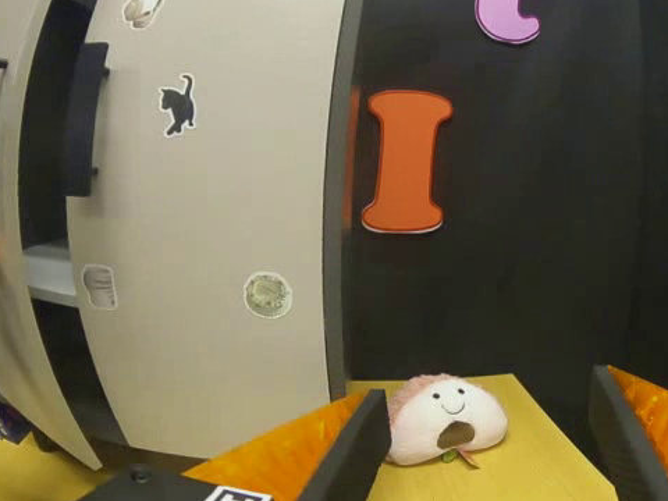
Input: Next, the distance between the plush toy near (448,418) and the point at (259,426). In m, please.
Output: 0.317
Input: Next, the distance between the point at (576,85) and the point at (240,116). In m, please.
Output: 0.815
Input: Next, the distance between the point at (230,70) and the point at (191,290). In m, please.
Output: 0.234
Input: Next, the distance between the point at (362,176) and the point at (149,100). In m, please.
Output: 0.561
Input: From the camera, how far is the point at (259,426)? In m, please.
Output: 0.461
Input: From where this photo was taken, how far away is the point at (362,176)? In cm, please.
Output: 89.2
